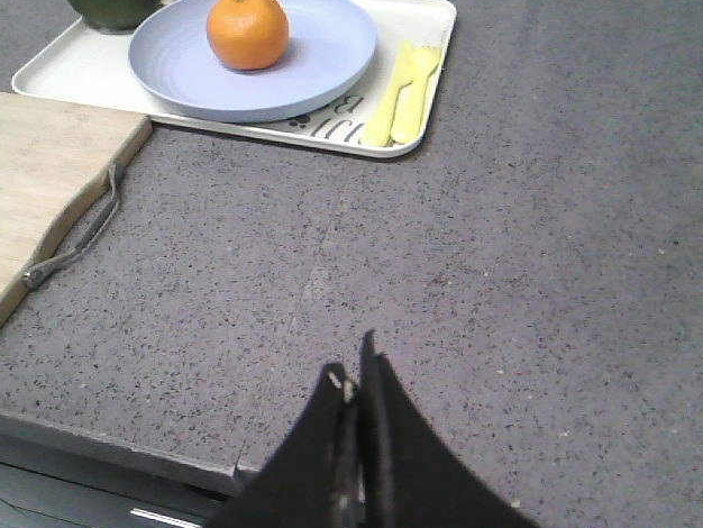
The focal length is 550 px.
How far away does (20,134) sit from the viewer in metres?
0.444

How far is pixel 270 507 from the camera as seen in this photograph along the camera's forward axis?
0.067 meters

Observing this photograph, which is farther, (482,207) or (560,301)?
(482,207)

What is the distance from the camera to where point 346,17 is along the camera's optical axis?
544 millimetres

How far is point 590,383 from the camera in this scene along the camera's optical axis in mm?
317

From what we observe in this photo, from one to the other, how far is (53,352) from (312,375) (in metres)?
0.157

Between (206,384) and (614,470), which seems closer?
(614,470)

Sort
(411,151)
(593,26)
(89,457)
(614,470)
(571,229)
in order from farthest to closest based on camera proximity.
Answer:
(593,26) > (411,151) > (571,229) > (89,457) > (614,470)

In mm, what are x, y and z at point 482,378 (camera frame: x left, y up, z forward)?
(-75, -65, 319)

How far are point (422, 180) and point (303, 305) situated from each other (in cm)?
14.5

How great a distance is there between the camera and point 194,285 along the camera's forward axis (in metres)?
0.363

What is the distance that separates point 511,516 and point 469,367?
0.874ft

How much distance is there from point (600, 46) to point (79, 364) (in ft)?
1.749

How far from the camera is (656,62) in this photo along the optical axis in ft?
1.725

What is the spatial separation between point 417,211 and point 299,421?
326 millimetres

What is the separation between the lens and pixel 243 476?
0.961 ft

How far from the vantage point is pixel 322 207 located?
16.07 inches

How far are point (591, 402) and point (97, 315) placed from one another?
298 millimetres

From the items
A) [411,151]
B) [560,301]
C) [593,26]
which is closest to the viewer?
[560,301]

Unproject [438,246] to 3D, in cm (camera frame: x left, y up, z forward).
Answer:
(-6.0, 1.2, 38.3)

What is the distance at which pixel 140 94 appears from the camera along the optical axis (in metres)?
0.497

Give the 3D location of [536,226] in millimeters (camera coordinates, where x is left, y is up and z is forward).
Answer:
(-131, 27, 394)

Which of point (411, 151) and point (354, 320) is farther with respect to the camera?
point (411, 151)
